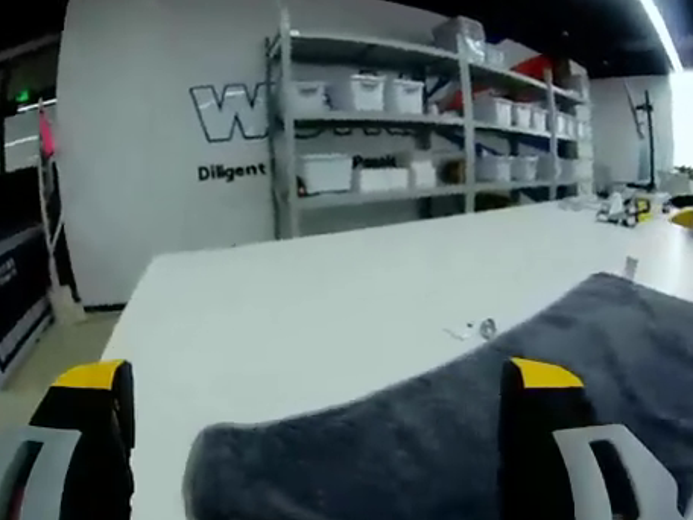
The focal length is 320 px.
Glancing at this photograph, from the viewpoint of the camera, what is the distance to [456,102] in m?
2.957

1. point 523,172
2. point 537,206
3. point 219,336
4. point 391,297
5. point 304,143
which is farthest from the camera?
point 523,172

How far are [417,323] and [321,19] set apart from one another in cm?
284.1

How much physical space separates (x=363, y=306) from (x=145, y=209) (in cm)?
221.0

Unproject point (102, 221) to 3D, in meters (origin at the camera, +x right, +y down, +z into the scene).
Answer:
(-1.793, -0.241, 1.875)

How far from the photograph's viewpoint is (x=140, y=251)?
209.8 cm

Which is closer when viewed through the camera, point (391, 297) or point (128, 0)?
point (391, 297)

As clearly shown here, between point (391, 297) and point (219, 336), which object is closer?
point (219, 336)

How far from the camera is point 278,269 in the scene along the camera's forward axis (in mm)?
665

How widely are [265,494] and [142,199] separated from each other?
2.417m

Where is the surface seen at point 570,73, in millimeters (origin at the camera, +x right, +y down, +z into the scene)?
(3513, -2614, 3373)

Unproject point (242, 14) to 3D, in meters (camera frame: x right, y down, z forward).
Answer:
(-0.805, -1.980, 1.956)

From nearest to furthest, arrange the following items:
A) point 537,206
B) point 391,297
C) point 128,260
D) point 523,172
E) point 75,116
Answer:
1. point 391,297
2. point 537,206
3. point 75,116
4. point 128,260
5. point 523,172

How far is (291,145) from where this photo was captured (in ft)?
5.961

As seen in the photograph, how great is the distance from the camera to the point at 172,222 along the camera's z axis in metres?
2.180

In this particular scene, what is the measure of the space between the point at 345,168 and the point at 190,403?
2.211 metres

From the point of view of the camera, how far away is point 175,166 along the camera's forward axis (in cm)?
208.8

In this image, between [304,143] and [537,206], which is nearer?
[537,206]

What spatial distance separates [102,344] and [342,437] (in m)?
2.063

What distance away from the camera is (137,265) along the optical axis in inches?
83.04

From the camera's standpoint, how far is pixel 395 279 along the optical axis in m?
0.594

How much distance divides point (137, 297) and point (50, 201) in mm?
1928

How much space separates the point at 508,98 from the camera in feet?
10.859
